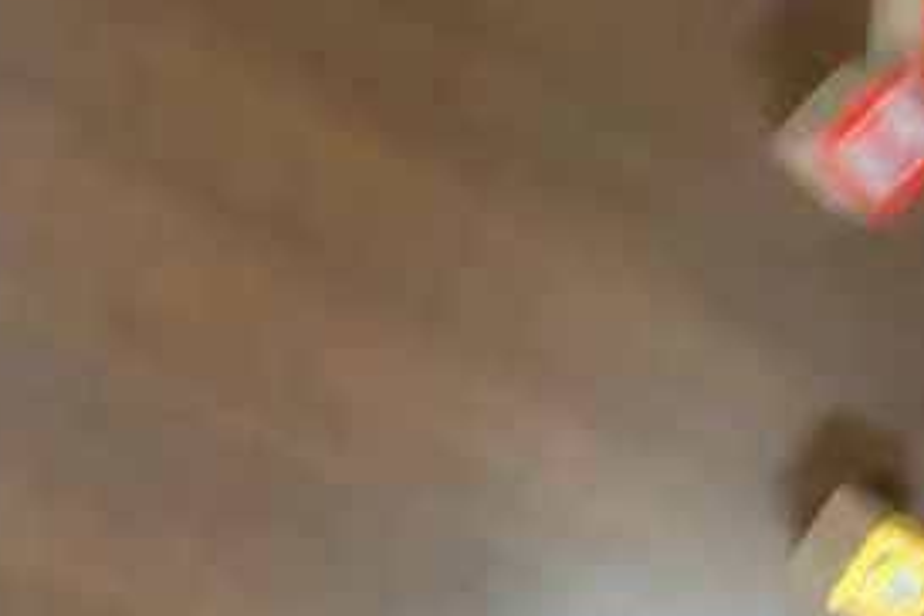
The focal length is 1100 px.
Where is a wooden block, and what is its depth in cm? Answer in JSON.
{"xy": [864, 143], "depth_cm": 29.3}
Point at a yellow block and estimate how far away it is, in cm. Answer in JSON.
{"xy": [895, 577], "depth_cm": 33.0}
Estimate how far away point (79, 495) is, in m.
0.342
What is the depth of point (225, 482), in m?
0.343
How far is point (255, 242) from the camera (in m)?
0.323
